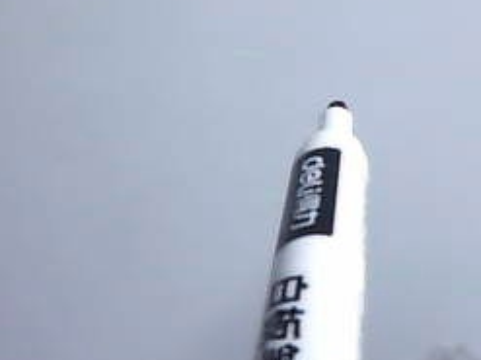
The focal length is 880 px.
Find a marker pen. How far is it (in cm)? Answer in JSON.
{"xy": [312, 300], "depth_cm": 12.3}
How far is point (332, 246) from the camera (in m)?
0.14
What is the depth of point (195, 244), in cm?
32.8
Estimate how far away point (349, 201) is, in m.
0.15
